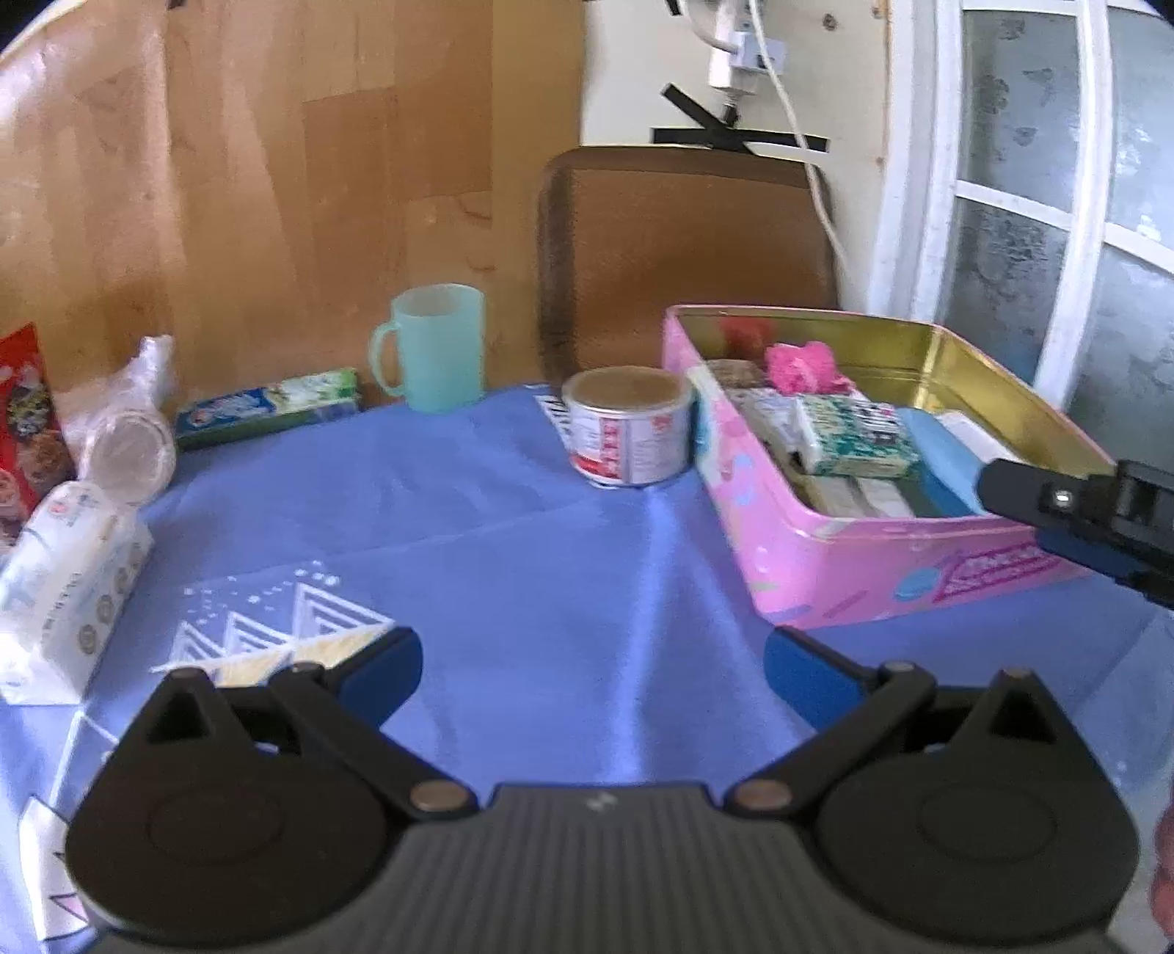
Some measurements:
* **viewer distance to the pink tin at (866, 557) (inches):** 8.8
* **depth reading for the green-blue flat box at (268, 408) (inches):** 17.0
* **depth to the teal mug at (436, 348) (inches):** 16.9
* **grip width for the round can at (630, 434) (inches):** 3.0
